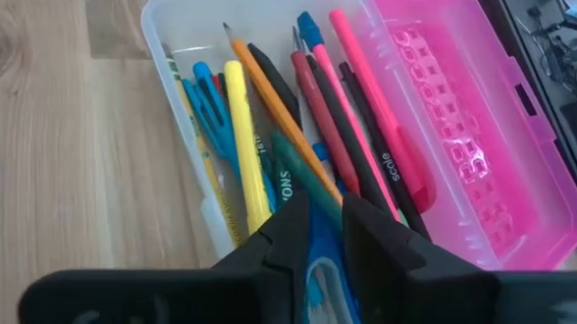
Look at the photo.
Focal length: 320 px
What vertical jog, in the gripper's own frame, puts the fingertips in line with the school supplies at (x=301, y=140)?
0.4 centimetres up.
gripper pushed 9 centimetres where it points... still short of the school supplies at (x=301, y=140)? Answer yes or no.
No.
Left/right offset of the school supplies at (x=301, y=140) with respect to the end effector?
0.7 centimetres to the left.
